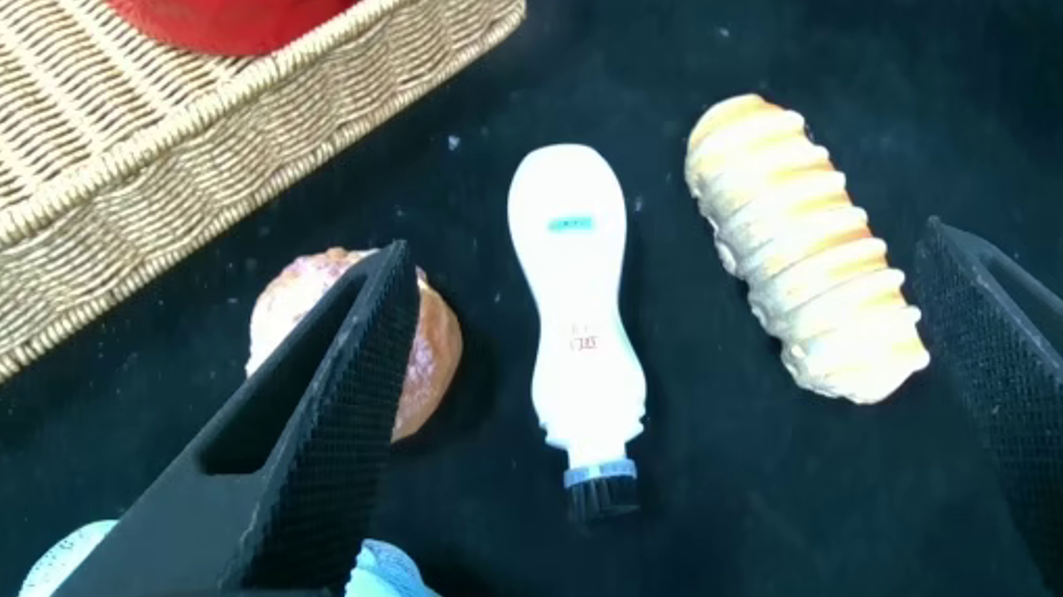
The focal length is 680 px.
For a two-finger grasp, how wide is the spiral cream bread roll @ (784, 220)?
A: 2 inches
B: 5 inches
A: 2 inches

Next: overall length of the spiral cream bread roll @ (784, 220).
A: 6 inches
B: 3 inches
A: 6 inches

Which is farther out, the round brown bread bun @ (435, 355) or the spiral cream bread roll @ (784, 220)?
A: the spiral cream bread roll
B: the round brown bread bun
A: the spiral cream bread roll

